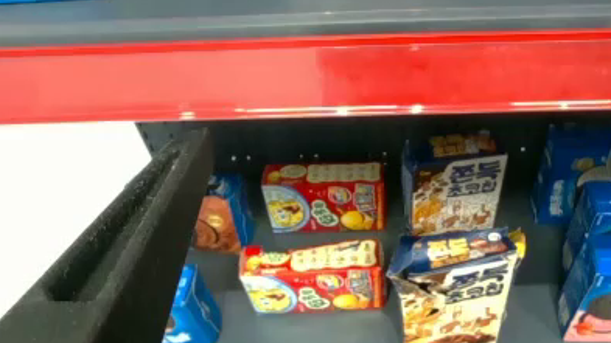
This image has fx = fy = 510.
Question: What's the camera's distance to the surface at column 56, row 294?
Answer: 8.6 cm

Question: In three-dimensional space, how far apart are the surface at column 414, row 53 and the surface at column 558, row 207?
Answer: 47.6 cm

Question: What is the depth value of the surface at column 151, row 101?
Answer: 27.0 cm

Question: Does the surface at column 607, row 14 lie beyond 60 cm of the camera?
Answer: no

